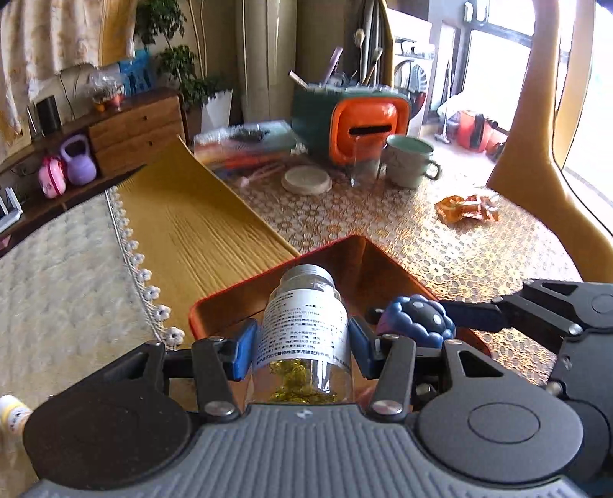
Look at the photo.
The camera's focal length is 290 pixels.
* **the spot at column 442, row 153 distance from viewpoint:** 1966 mm
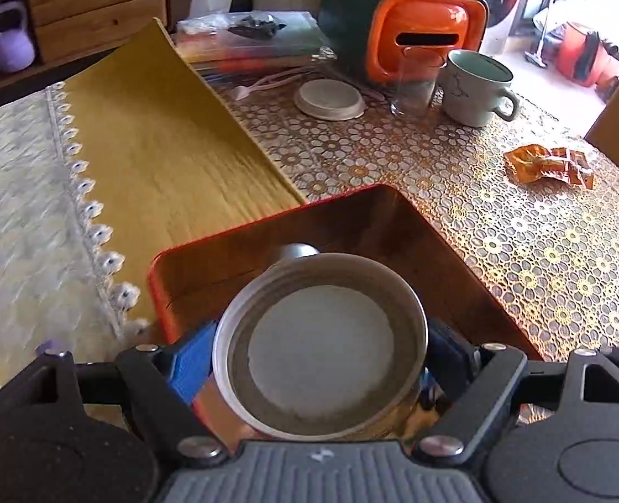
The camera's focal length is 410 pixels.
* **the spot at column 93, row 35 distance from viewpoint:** 1193 mm
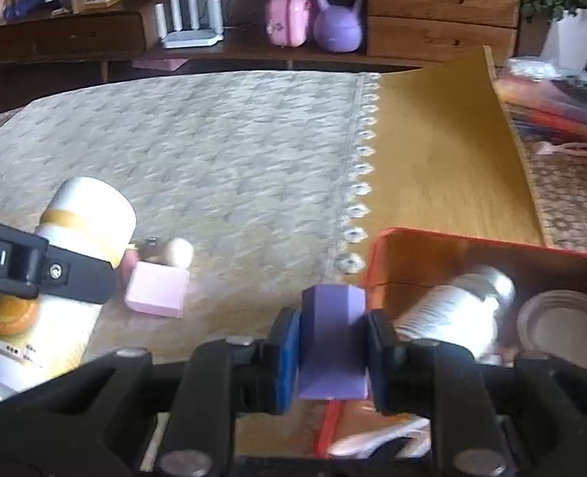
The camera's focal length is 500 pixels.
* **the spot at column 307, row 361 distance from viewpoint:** 133 mm
